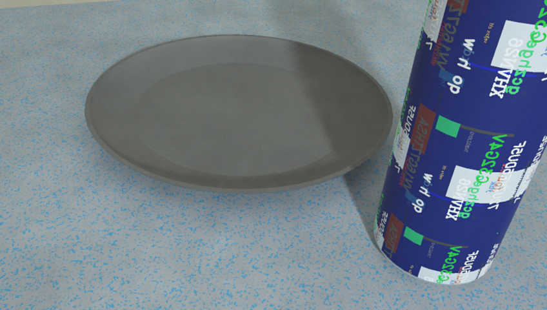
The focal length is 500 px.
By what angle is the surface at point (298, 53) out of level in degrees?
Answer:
26
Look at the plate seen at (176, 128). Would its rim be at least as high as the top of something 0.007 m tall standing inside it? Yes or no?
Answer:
yes
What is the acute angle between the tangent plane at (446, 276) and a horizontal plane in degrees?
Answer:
90
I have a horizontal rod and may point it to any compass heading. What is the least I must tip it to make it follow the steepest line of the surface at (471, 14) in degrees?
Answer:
90
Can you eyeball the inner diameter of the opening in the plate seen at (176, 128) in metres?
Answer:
0.179
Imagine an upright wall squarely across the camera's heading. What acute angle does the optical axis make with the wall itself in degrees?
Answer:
54
